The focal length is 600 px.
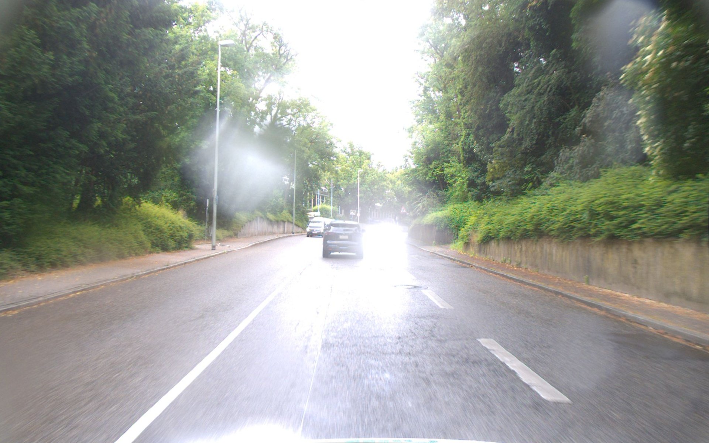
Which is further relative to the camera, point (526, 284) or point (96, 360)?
point (526, 284)

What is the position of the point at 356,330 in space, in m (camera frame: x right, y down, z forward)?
(-0.06, 1.55, 8.64)

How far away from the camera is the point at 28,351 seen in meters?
7.40

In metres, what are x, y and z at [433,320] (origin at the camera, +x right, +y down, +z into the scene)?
(1.20, 1.60, 9.77)

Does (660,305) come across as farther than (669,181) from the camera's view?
No

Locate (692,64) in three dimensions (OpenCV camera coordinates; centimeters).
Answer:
(612, -270, 1098)

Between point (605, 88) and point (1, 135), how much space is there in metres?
18.5

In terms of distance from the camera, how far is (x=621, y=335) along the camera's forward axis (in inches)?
349

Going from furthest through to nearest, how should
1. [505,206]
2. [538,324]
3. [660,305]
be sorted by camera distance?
[505,206], [660,305], [538,324]

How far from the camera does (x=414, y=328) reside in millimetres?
8929

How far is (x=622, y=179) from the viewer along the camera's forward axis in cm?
1509

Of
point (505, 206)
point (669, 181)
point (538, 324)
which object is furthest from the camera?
point (505, 206)

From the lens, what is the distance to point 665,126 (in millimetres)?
12321

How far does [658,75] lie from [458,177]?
33.7 meters

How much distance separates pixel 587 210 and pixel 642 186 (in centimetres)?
185

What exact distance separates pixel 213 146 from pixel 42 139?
900 inches

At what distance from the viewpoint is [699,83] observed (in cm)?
1146

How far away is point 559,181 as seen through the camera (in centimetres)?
1977

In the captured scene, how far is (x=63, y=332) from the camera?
8.62 meters

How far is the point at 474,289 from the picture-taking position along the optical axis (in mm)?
14846

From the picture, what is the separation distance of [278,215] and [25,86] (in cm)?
5376

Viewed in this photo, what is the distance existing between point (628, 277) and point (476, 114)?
13209 millimetres

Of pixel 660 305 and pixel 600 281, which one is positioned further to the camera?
pixel 600 281
